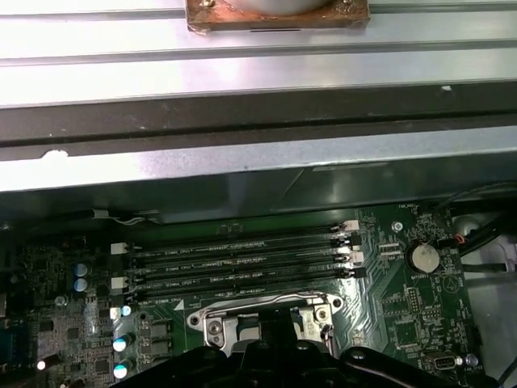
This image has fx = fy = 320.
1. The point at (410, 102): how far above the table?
167 mm
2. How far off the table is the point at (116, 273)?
32 mm
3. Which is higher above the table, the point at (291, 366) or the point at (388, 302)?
The point at (291, 366)
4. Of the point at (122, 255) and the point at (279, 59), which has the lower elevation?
The point at (279, 59)
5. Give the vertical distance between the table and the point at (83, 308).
16 mm
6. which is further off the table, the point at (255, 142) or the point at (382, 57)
The point at (255, 142)
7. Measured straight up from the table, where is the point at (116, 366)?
24 mm
